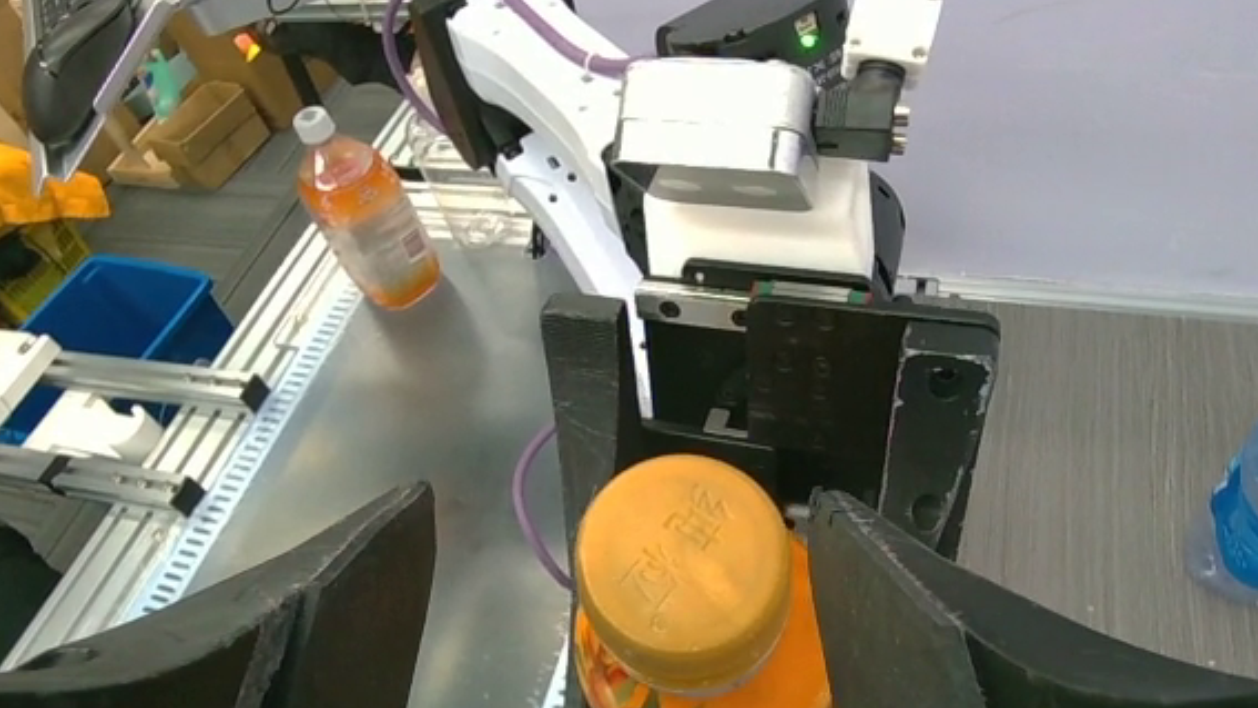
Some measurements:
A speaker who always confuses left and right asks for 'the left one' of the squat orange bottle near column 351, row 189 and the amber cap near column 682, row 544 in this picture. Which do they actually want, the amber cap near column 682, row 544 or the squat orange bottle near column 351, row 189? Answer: the amber cap
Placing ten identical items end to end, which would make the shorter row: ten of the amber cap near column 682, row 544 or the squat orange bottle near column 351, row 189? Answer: the amber cap
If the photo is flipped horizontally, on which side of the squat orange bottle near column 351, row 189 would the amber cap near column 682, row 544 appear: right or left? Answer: left
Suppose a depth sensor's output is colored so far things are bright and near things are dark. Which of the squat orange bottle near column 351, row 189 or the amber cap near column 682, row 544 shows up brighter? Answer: the squat orange bottle
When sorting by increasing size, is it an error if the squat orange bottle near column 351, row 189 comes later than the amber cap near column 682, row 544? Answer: no
